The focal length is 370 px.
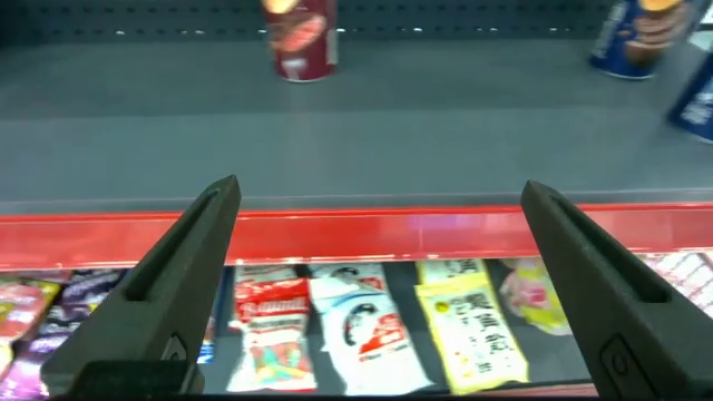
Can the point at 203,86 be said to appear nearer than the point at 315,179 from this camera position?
No

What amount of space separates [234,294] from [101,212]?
36.5 cm

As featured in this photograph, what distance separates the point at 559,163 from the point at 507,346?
13.32 inches

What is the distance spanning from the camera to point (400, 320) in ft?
1.627

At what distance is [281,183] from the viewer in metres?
0.232

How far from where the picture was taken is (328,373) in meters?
0.485

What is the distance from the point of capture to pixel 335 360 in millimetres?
483

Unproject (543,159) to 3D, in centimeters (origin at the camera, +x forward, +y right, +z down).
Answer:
(25.5, 13.0, -3.2)

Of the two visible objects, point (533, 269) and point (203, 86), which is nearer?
point (203, 86)

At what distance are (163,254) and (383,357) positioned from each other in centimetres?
42.7

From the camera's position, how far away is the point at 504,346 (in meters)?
0.499

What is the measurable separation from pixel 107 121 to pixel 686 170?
425 mm

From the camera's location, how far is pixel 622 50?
1.098 feet

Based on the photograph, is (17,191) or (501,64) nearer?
(17,191)

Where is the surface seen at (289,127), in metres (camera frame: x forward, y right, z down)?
(0.280, -0.052, -0.060)

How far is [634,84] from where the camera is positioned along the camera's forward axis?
1.111ft

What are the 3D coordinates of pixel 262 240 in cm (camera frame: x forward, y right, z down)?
(22.6, -5.8, 2.1)

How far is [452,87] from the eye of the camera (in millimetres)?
328

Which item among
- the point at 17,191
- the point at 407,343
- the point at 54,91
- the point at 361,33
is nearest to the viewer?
the point at 17,191

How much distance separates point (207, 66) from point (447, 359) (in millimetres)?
455

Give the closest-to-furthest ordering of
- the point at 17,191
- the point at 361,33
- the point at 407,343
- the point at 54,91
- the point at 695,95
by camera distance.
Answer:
the point at 17,191, the point at 695,95, the point at 54,91, the point at 361,33, the point at 407,343

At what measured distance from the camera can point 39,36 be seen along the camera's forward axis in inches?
15.31

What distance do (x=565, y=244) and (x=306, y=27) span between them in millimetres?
271
